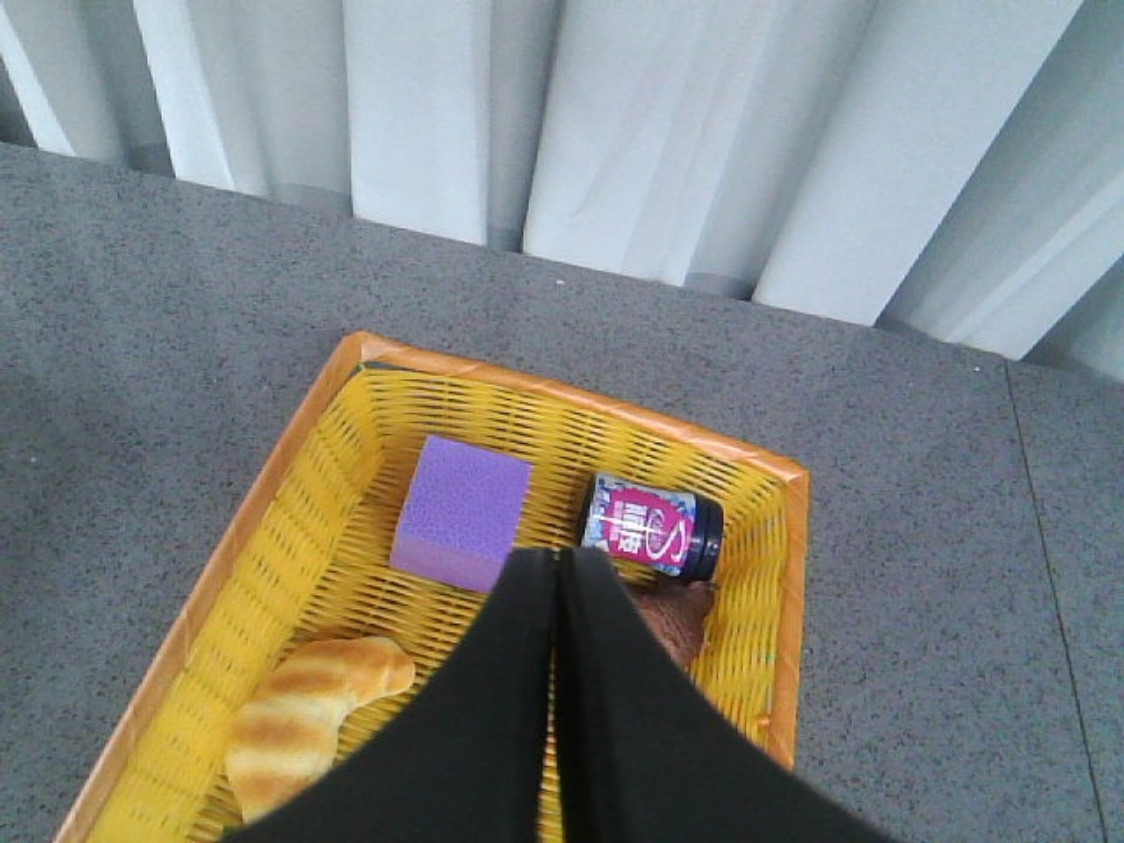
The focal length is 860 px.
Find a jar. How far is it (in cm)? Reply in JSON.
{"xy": [661, 527], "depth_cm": 48.6}
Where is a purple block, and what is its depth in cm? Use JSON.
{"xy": [462, 510], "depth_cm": 45.2}
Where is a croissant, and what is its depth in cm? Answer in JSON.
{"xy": [287, 729], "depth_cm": 39.7}
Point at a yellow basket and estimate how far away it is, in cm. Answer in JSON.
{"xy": [299, 571], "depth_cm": 46.0}
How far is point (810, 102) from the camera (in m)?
0.558
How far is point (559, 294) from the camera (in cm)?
63.5
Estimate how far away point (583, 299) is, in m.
0.636
